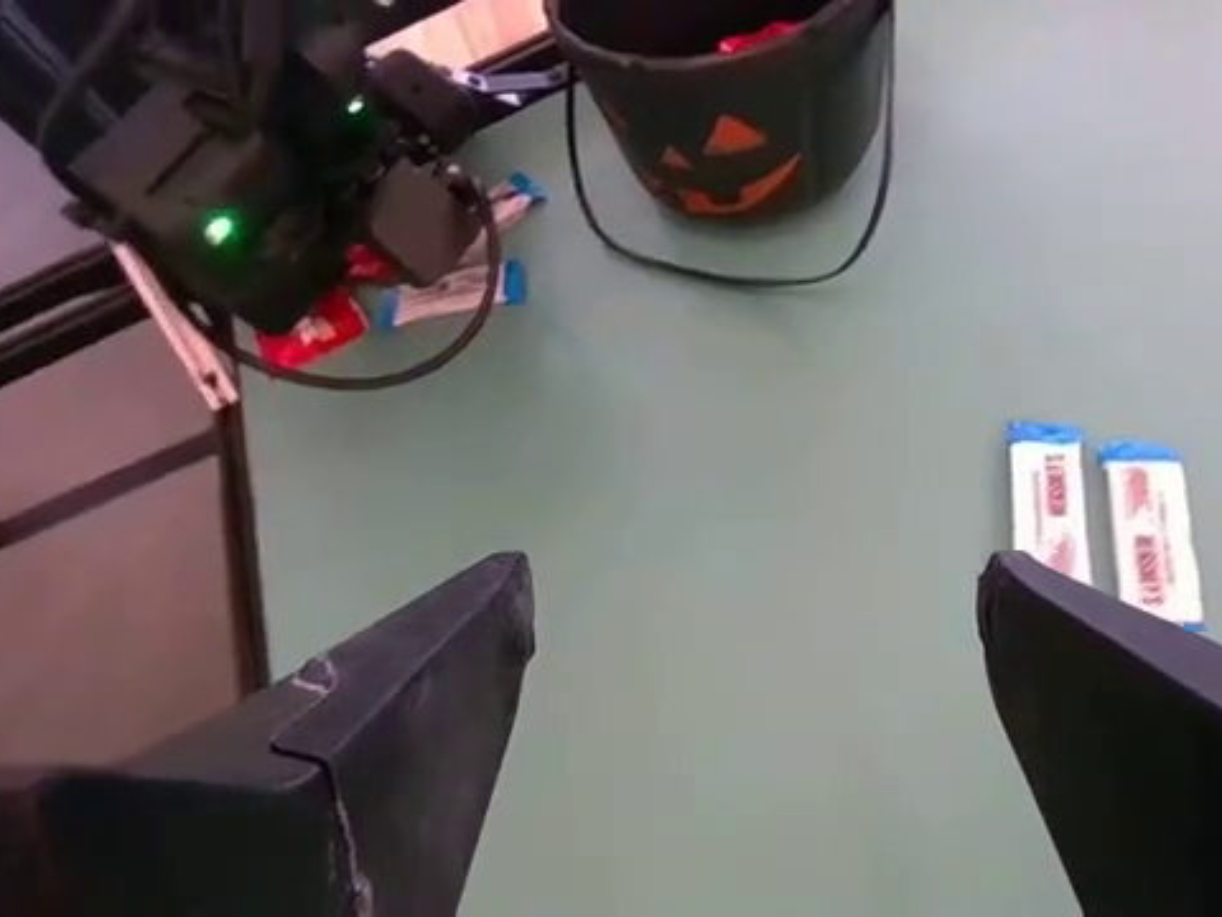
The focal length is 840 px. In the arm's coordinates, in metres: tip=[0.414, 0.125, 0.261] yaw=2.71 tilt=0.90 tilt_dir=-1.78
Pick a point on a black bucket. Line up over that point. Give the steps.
Black bucket: pixel (742, 128)
Spot straight below the gripper: (898, 815)
Gap right in the picture ≈ -0.034 m
Gap up in the picture ≈ 0.293 m
Picture right, in the arm's axes = (cos(yaw), sin(yaw)) = (cos(2.71), sin(2.71)) = (-0.908, 0.418)
Picture up, in the arm's axes = (-sin(yaw), cos(yaw)) = (-0.418, -0.908)
Move = gap right × picture right + gap up × picture up = -0.034 × (-0.908, 0.418) + 0.293 × (-0.418, -0.908) = (-0.092, -0.280) m
Target = tip + move = (0.414, 0.125) + (-0.092, -0.280) = (0.322, -0.155) m
Distance to move = √((-0.092)² + (-0.280)²) = 0.295 m
Lined up before the move (within 0.02 m)? 0.295 ≥ 0.02, so no
